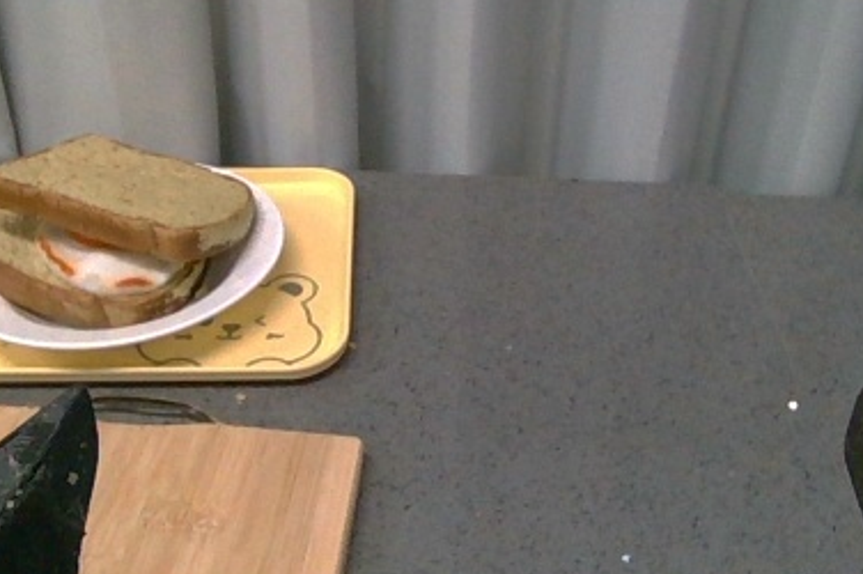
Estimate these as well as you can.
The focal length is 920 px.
How far must the end effector move forward until its tips are level with the plate seen at (242, 269), in cm? Just the number.
36.9
How far across, left or right, is the plate seen at (242, 269) from the jaws, in cm?
left by 8.9
